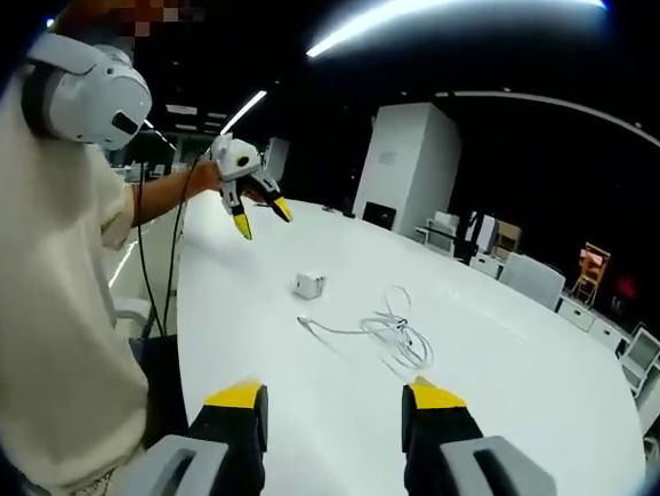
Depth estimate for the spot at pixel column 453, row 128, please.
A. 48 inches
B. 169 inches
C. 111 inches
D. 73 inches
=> C
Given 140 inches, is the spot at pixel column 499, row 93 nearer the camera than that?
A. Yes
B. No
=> A
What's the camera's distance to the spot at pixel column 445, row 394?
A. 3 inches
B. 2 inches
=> A
